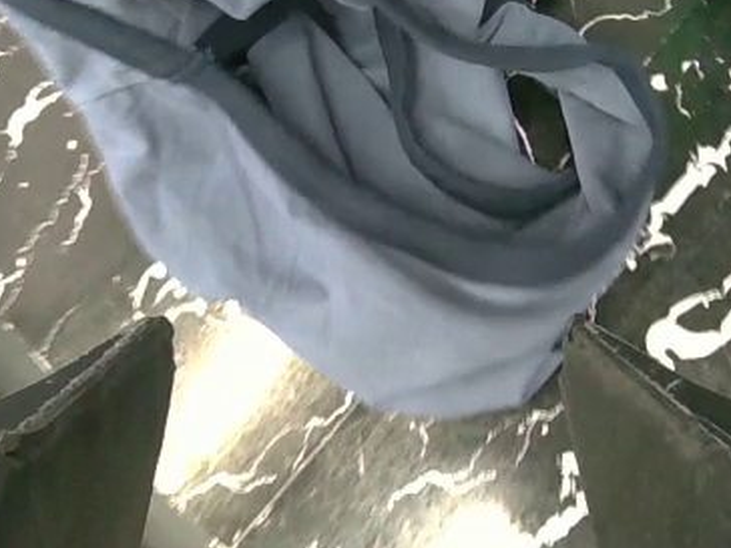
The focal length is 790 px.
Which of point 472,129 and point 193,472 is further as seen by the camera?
point 193,472

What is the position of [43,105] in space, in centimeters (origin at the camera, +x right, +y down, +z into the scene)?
(-15.2, -8.0, 36.7)

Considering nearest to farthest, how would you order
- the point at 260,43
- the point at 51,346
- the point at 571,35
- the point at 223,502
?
1. the point at 571,35
2. the point at 260,43
3. the point at 223,502
4. the point at 51,346

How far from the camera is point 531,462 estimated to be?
29.9 cm

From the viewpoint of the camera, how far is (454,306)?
26.7cm

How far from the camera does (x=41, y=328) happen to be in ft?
1.158

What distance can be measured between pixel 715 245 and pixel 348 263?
139mm

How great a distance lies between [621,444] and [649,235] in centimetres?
20.1

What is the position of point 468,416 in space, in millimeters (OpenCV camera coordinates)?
(40, 55, 306)

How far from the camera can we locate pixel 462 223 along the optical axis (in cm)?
28.9

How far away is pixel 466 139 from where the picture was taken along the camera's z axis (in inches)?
11.95

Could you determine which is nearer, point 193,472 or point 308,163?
point 308,163

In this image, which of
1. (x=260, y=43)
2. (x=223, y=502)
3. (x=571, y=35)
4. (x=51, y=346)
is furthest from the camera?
(x=51, y=346)

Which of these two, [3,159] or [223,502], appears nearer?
[223,502]

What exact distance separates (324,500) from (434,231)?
0.119 metres

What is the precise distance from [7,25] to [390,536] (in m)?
0.298

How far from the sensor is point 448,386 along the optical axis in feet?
0.944

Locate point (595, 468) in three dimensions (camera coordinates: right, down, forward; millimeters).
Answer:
(37, 31, 128)

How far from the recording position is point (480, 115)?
11.91 inches

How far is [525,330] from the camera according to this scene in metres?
0.268

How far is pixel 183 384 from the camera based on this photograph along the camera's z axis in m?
0.334

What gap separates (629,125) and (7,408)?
0.214 meters

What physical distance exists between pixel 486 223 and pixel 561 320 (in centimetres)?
4.6
